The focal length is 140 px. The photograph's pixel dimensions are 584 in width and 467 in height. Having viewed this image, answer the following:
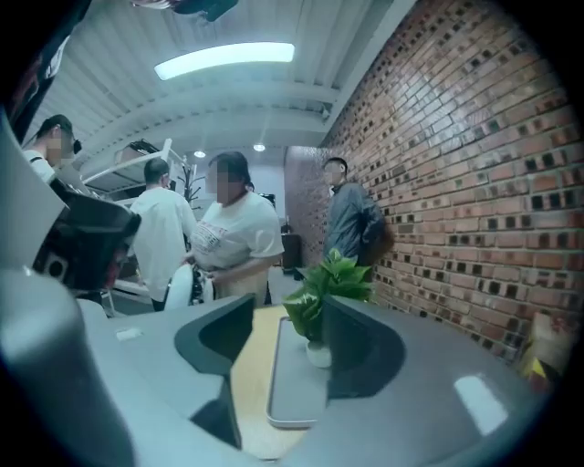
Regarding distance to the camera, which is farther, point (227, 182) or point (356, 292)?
point (227, 182)

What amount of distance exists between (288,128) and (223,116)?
3.340ft

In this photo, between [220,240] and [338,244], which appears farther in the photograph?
[338,244]

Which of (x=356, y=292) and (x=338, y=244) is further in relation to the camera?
(x=338, y=244)

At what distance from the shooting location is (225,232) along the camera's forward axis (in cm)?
61.2

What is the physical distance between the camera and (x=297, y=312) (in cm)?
28.9

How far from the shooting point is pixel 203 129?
60.79 inches

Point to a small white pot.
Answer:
(318, 355)

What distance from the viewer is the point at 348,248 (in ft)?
3.115

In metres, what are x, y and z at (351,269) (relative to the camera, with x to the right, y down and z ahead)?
(0.136, 0.092, 0.292)

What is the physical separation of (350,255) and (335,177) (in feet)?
2.117

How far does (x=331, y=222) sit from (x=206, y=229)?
2.919 feet

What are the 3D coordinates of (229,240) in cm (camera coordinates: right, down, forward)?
(-29.3, 5.1, 61.3)

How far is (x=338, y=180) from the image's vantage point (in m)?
1.086

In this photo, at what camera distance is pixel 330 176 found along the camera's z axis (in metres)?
1.093

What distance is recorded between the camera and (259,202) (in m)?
0.673

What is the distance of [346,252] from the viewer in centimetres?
94.9

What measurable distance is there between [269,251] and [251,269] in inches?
4.89
